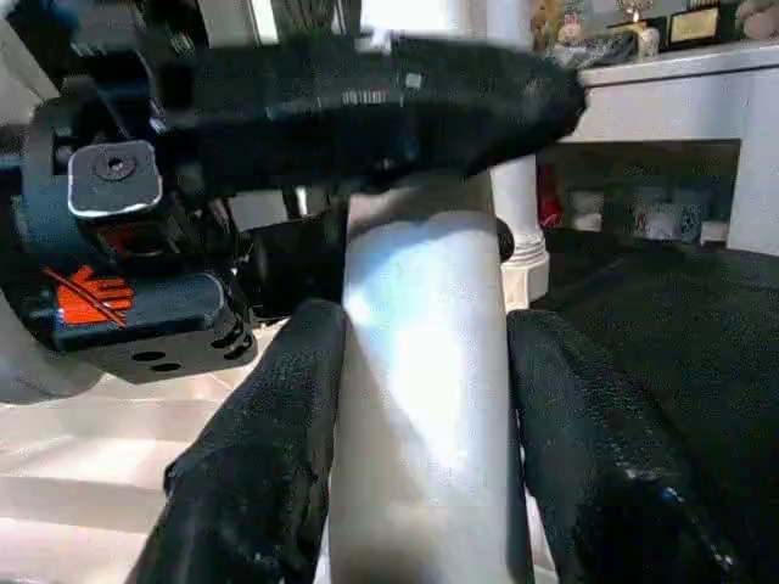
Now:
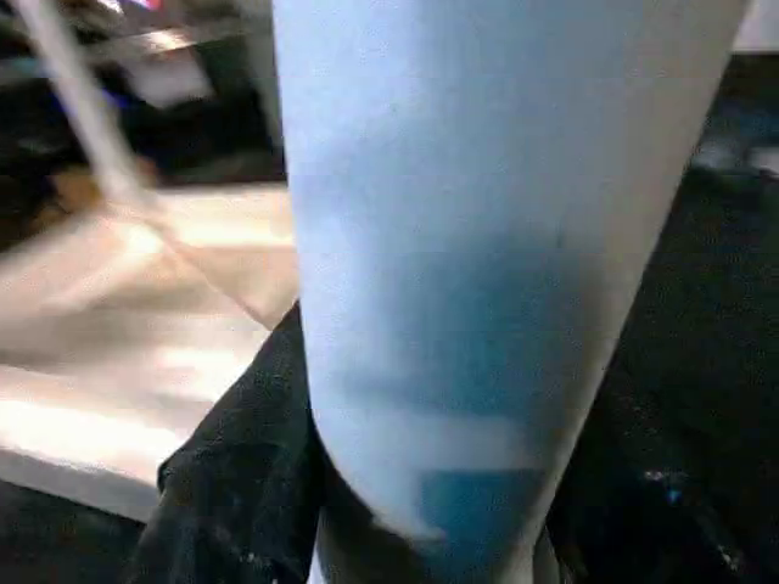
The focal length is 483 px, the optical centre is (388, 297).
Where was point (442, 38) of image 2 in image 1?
out of view
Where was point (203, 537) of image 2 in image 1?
on the gripper
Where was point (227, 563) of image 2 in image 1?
on the gripper
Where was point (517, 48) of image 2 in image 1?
out of view
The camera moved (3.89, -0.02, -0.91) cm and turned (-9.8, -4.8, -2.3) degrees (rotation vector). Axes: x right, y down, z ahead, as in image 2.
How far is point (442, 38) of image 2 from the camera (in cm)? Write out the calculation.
Match in image 1: out of view, so can't triangulate
Depth: about 4.0 cm
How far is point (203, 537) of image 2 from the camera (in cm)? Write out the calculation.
Match in image 1: it moves with the camera, so can't triangulate
Depth: about 5.3 cm
